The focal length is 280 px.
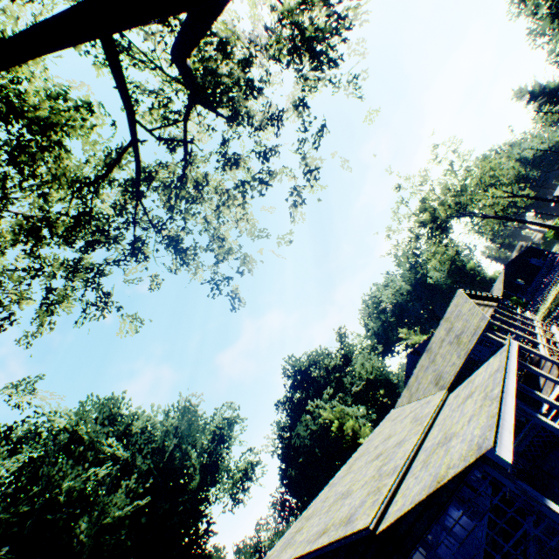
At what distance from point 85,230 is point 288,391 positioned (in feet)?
165

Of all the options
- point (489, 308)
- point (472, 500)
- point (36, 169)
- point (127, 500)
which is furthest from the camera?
point (127, 500)

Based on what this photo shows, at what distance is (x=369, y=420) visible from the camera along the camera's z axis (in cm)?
4328

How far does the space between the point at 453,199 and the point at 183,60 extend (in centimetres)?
4397

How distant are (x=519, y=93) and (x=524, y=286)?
5153cm

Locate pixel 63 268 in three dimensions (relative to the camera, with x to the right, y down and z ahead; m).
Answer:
(-9.40, -0.47, 12.15)

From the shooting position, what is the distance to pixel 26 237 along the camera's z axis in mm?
8242

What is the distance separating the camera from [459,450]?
22.1 ft

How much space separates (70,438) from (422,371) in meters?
32.1

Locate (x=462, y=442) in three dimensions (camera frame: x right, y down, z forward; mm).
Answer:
(4606, 4100, 7035)

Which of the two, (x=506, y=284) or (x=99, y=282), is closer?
(x=99, y=282)

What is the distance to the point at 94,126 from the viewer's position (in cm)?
873

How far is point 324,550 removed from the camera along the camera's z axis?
322 inches

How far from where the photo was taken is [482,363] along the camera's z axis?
1348 cm

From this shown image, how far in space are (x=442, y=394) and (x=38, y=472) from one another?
32.9m

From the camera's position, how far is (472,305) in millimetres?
15719

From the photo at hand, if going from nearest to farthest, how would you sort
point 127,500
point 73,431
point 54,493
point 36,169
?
point 36,169
point 54,493
point 127,500
point 73,431

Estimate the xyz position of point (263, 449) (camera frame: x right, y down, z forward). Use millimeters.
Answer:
(-3071, 32290, 53125)

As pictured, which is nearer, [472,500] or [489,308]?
[472,500]

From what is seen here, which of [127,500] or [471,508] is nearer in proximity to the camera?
[471,508]

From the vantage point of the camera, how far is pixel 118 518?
23.7 meters

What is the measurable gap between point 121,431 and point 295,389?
32436 millimetres

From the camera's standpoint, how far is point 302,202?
22.4 feet
